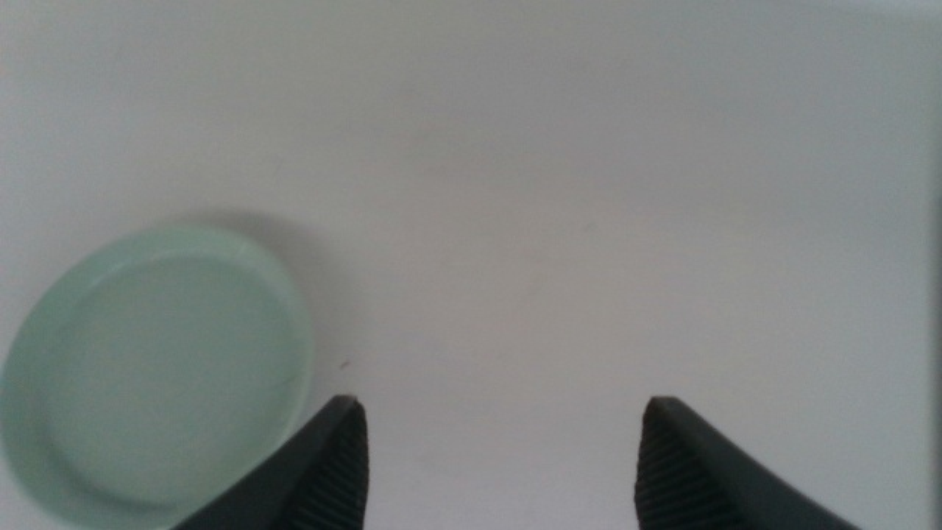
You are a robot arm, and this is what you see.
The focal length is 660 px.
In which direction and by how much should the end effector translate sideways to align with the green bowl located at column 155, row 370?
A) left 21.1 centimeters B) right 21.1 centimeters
A)
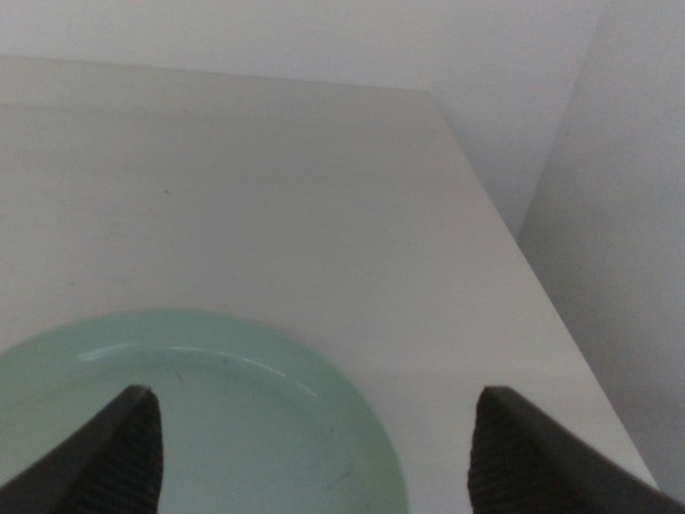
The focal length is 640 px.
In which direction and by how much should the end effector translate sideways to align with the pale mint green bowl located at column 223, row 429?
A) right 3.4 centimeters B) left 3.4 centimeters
B)
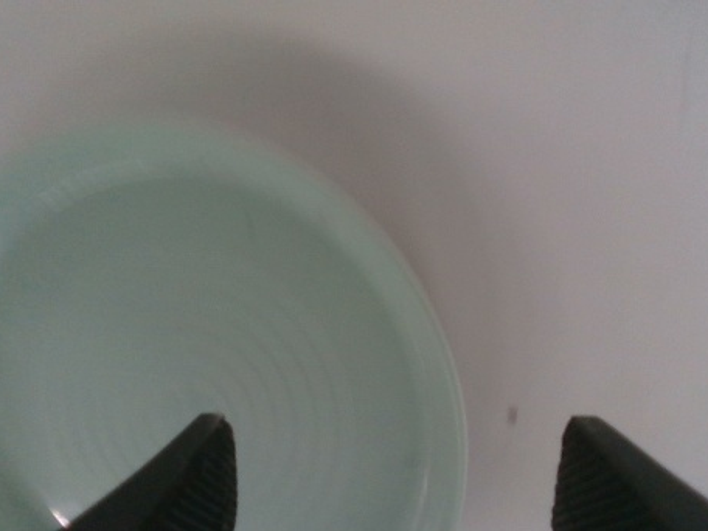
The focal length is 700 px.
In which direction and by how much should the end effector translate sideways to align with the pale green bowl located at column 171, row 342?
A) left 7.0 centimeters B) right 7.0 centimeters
A)
